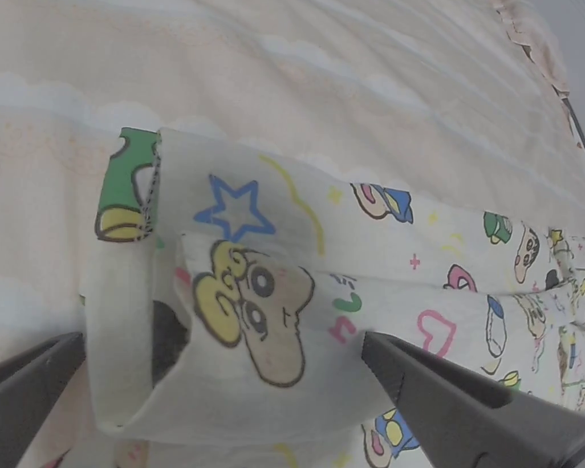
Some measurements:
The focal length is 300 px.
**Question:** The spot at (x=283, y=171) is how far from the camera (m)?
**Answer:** 0.110 m or so.

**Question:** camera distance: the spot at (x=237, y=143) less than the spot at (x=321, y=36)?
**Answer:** yes

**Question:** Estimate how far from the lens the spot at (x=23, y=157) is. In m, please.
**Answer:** Its depth is about 0.073 m.

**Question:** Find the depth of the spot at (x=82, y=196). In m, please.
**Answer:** Estimated at 0.083 m.

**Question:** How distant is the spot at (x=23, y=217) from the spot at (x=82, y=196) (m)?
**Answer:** Roughly 0.022 m in a straight line.

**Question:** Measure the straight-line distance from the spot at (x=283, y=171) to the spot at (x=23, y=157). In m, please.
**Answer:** Straight line: 0.097 m.

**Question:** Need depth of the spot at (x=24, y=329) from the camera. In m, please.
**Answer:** 0.067 m.

